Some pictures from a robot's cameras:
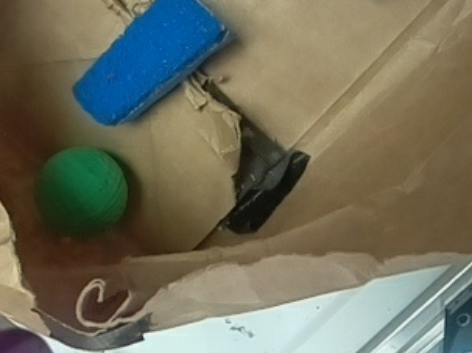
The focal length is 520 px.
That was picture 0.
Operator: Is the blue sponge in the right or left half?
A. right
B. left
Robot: B
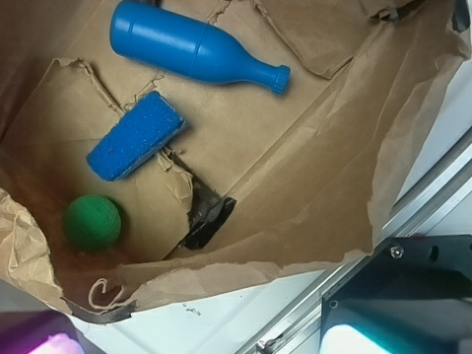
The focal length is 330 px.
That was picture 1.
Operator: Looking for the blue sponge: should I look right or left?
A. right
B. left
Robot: B
